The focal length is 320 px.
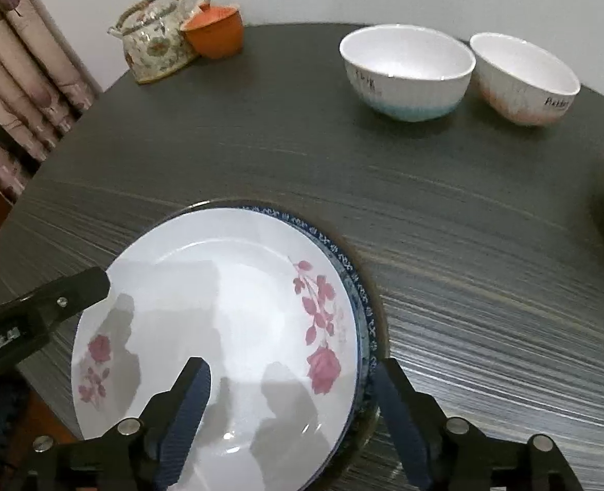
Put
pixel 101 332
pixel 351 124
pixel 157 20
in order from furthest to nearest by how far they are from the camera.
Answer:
pixel 157 20, pixel 351 124, pixel 101 332

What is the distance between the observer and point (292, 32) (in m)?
0.397

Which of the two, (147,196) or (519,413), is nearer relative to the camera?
(519,413)

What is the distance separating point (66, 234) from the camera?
0.882 ft

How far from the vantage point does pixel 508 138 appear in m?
0.230

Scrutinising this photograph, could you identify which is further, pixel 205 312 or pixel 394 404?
pixel 205 312

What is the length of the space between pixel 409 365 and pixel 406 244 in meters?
0.076

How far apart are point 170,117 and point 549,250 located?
1.278ft

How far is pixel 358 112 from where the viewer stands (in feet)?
0.880

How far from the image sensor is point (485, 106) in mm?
254

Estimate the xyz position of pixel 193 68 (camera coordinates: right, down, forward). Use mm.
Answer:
(-151, -259, 391)

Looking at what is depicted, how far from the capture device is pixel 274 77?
1.069ft

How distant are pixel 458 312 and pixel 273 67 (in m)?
0.330

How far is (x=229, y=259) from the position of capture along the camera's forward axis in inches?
7.40

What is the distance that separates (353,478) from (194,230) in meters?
0.172

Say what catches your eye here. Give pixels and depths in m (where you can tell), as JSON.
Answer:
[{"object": "blue-and-white bowl", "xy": [406, 70], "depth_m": 0.257}, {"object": "orange lidded cup", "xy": [214, 32], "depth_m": 0.338}, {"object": "blue-patterned plate", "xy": [363, 308], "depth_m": 0.148}, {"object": "pinkish bowl", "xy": [524, 77]}, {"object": "flowered teapot", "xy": [158, 34], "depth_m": 0.346}]

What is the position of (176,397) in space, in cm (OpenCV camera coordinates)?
(-3.8, 4.5, 8.2)

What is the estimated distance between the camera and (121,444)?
0.058 metres
